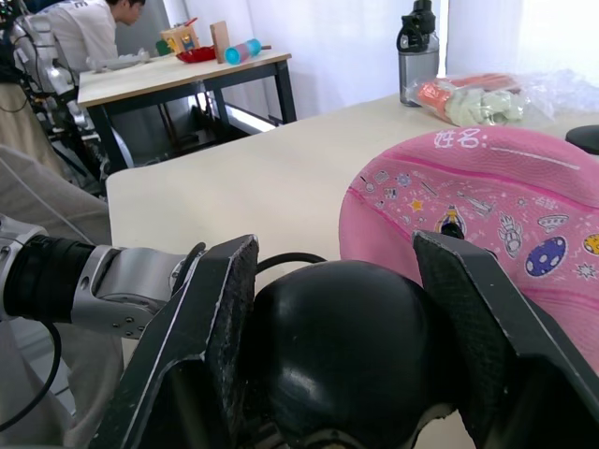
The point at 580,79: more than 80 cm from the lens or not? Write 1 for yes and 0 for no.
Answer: 0
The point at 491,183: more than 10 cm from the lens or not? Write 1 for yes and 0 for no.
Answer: 1
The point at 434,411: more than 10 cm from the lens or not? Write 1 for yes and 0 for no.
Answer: 0
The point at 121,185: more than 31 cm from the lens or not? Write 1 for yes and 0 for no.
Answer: 1
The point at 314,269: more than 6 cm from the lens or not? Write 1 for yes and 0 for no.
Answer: 1
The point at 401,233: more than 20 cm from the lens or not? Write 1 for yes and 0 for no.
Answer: 1
